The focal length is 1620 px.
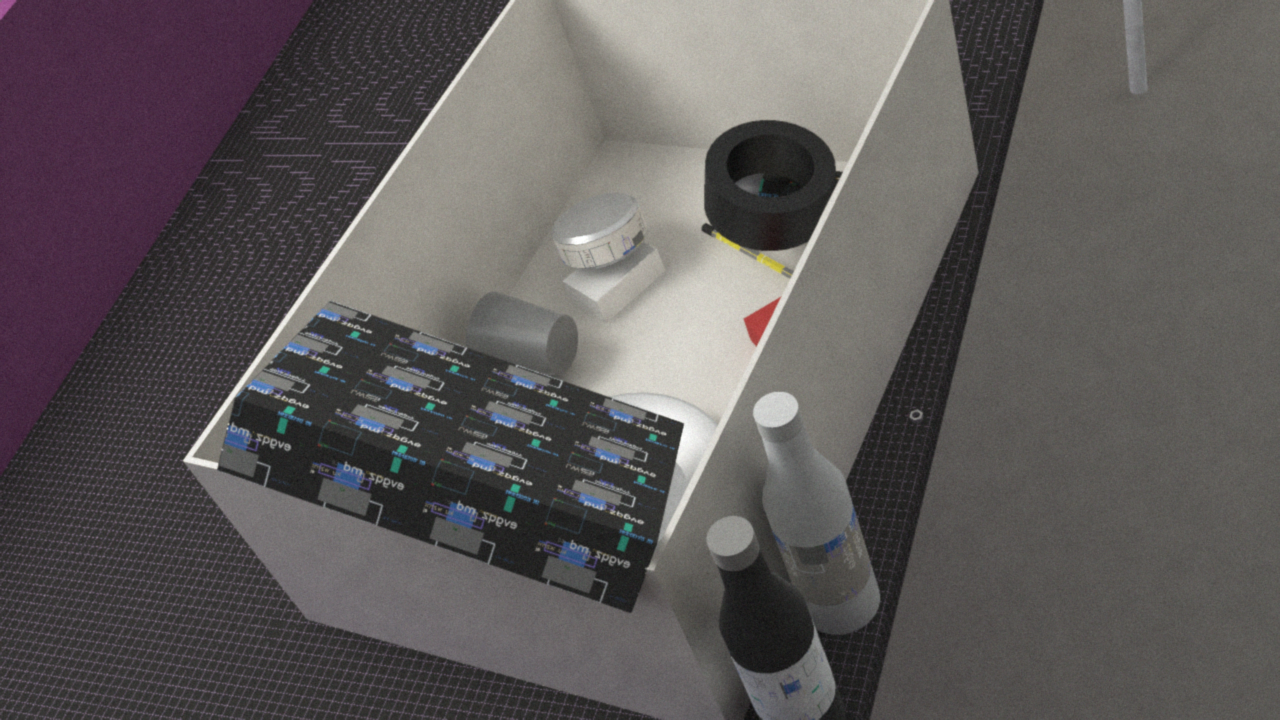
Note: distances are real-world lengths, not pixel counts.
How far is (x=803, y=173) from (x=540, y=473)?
1.633 ft

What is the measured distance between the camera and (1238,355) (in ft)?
7.507

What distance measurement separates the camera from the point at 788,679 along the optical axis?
1.076 meters

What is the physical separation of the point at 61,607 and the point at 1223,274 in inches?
67.20

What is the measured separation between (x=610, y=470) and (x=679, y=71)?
0.578 m

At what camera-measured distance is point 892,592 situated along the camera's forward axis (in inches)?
48.24

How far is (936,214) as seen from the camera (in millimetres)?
1403

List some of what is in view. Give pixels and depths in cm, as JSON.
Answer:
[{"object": "bottle", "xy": [814, 522], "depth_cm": 110.8}, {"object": "pencil", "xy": [749, 253], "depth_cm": 149.0}]

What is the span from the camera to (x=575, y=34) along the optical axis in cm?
156.8

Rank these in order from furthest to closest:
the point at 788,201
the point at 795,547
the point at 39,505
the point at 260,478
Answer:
1. the point at 39,505
2. the point at 788,201
3. the point at 795,547
4. the point at 260,478

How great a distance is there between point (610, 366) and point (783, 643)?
458 mm

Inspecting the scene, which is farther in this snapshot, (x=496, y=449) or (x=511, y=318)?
(x=511, y=318)

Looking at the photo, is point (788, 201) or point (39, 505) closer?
point (788, 201)

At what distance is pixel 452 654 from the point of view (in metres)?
1.282

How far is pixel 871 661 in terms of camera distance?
3.893 feet

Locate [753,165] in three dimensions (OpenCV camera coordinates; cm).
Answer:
(10.2, -17.4, 145.0)

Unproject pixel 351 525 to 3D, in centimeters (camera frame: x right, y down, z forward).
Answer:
(-20.8, 11.9, 116.6)

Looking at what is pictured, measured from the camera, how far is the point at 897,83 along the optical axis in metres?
1.274
